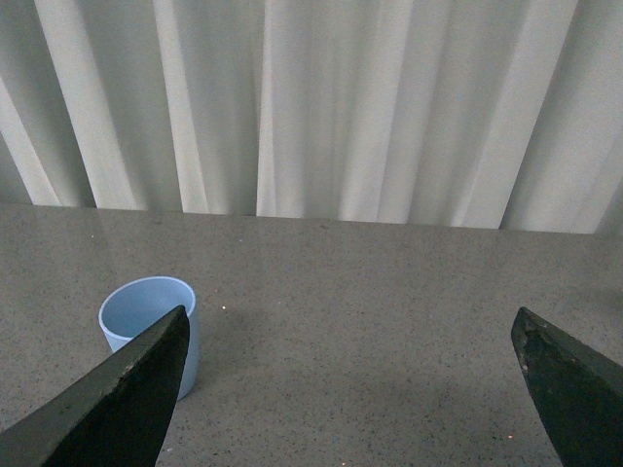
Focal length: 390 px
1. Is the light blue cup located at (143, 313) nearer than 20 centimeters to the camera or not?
No.
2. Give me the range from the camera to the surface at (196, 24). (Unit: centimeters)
From where the picture was taken, the surface at (196, 24) is about 50.6 centimeters away.
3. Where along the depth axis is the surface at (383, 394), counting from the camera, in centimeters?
The z-distance from the camera to the surface at (383, 394) is 38.7 centimeters.
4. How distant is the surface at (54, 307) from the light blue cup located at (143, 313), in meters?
The vector from the light blue cup located at (143, 313) to the surface at (54, 307) has a length of 0.188 meters.
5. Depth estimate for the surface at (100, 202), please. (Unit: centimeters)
Along the camera's viewing axis, the surface at (100, 202) is 68.5 centimeters out.
